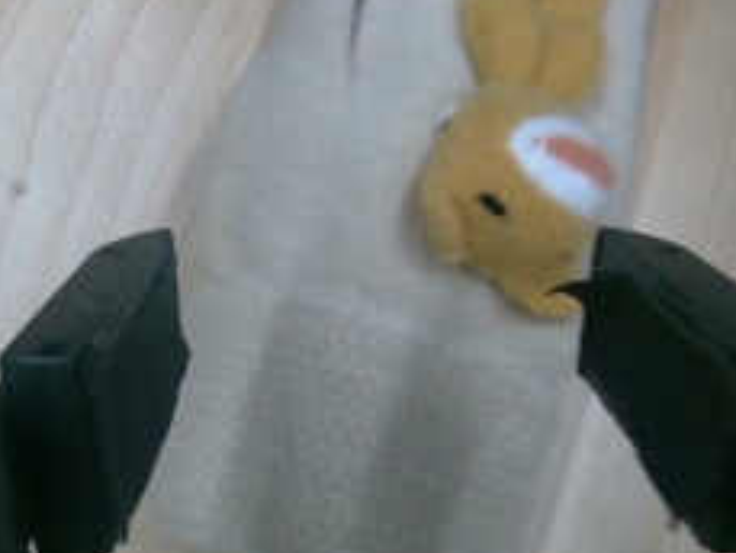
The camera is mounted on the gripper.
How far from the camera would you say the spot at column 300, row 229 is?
About 0.149 m
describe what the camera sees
A golden-yellow plush animal with a white and orange muzzle lies on a pale grey-beige cloth over a light wood surface, with dark gripper fingers at both sides.
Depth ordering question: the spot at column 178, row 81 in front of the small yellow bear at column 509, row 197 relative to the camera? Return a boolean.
False
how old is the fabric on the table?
Can't tell the fabric's age from a photo.
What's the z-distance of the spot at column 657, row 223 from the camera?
About 0.190 m
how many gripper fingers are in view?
two
